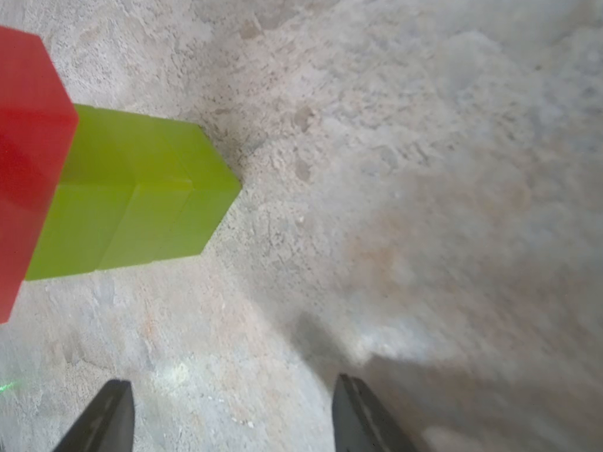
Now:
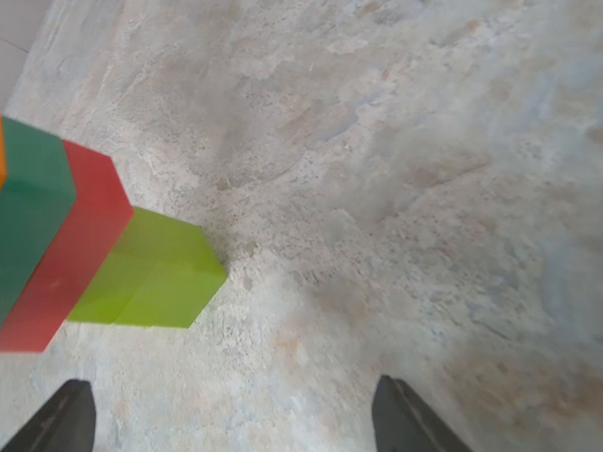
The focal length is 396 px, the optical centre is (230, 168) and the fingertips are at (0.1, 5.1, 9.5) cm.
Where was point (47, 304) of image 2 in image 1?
out of view
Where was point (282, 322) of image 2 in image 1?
[365, 223]
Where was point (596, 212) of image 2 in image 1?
out of view
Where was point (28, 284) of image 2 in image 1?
out of view
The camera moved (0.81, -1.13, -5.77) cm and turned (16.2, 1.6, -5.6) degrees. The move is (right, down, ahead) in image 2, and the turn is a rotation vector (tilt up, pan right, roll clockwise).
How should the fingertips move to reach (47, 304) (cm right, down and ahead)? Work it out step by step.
Same point in image 1: out of view, so can't triangulate
Depth ≈ 12.6 cm
Right of the camera ≈ -5.8 cm
Down from the camera ≈ 4.0 cm
Offset = (right, down, depth) - fingertips = (-5.8, 4.0, 12.6) - (0.1, 5.1, 9.5) = (-5.9, -1.1, 3.1) cm
Between the fingers? no
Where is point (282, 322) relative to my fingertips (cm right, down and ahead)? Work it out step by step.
Same point in image 1: (365, 223)
Lens distortion: small
With the camera's turn undone = (365, 223) rotated by (-16.2, -1.6, 5.6) degrees = (352, 358)
Shift in x = 352 - 282 = 70 px
Pixels from centre = 352 - 230 = 122 px
Depth = (focal length × move right - pixels from centre × move ahead) / shift = (396 × 0.81 - 122 × (-5.77)) / 70 = (320.76 - (-703.94)) / 70 = 1024.7 / 70 = 14.6 cm
Right of the camera ≈ 1.9 cm
Down from the camera ≈ 5.3 cm
Offset = (right, down, depth) - fingertips = (1.9, 5.3, 14.6) - (0.1, 5.1, 9.5) = (1.8, 0.2, 5.1) cm
Between the fingers? no
